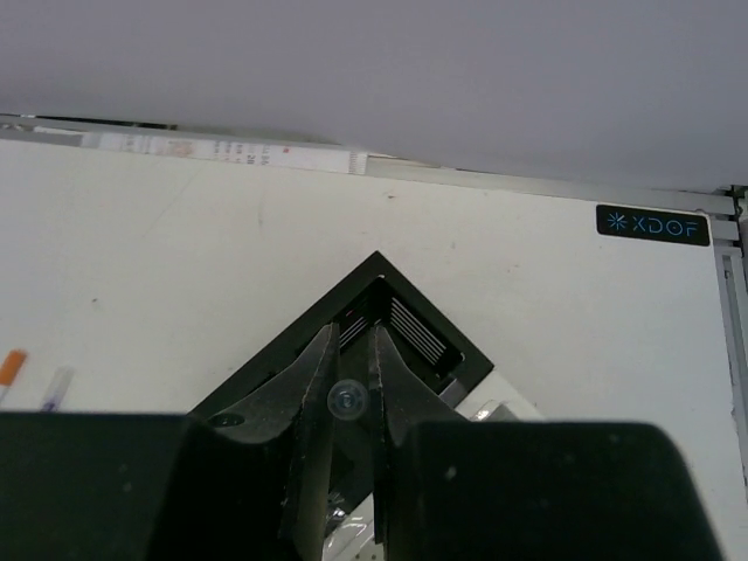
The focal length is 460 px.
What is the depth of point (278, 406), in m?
0.084
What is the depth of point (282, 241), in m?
0.452
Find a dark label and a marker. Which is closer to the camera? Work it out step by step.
Dark label: at (616, 221), depth ≈ 45.6 cm
Marker: at (14, 361), depth ≈ 41.0 cm
Depths: 41.0 < 45.6
Answer: marker
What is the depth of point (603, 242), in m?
0.448
